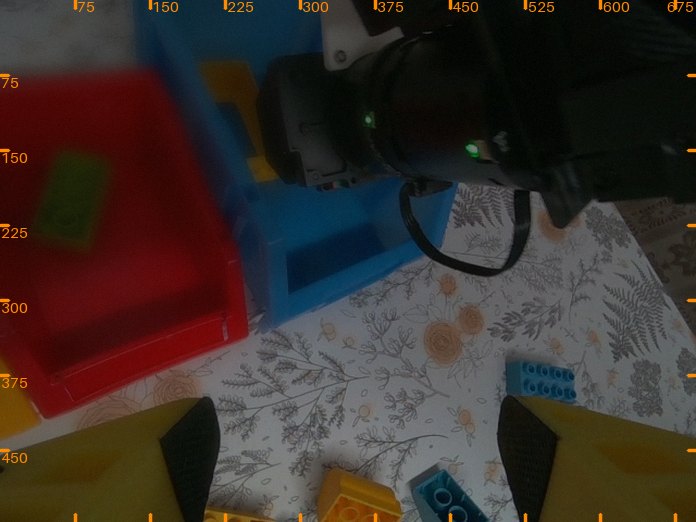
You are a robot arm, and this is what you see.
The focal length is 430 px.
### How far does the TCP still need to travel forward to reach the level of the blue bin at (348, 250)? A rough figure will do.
Still 27 centimetres.

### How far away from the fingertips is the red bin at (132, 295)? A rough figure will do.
The red bin at (132, 295) is 25 centimetres away.

